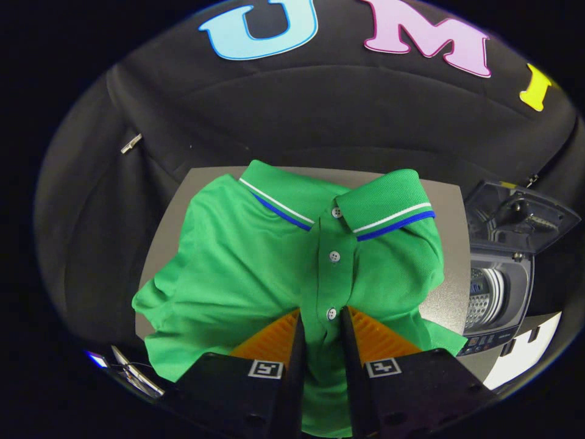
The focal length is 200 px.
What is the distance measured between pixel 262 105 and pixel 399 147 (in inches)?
19.51

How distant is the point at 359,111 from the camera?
1.611 feet

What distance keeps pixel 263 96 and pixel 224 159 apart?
1.319 feet

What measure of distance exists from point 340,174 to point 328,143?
48.1 centimetres

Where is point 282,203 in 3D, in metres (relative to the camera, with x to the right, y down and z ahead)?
(-0.009, -0.017, 0.178)

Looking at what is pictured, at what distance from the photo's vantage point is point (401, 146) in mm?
560

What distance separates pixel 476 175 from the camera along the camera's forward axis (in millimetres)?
534

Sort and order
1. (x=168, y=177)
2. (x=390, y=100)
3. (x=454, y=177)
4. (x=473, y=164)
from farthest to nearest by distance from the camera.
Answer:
1. (x=168, y=177)
2. (x=454, y=177)
3. (x=473, y=164)
4. (x=390, y=100)

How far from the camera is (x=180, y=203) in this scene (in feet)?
0.836

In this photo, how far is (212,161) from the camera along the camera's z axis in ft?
2.745

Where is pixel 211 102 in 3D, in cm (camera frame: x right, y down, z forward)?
(-31.1, -46.2, 52.2)

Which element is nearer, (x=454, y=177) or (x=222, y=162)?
(x=454, y=177)

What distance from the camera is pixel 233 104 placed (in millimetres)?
534

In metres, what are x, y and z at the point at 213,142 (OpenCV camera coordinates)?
(-0.346, -0.363, 0.721)

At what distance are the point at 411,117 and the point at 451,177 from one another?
37.3 cm

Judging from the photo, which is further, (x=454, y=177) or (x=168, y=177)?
(x=168, y=177)

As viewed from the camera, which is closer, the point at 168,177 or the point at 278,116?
the point at 278,116

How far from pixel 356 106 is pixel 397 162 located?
0.304 m

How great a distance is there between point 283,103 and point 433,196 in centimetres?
55.6

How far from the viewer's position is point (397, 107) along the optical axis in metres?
0.433

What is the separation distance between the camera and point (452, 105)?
335 millimetres

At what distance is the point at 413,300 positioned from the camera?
10.9 cm

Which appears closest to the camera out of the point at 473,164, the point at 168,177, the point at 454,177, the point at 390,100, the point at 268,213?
the point at 268,213
